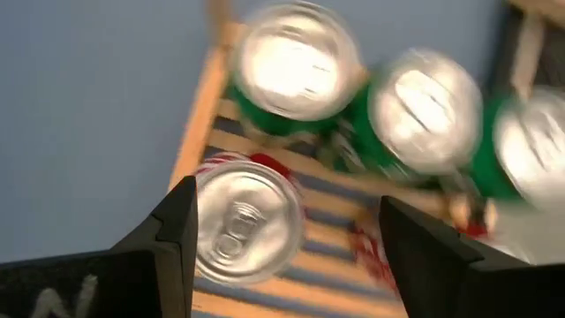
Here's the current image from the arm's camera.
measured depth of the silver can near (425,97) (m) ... 0.125
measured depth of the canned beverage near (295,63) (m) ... 0.121
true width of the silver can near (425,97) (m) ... 0.052
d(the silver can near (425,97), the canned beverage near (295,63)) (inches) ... 2.3
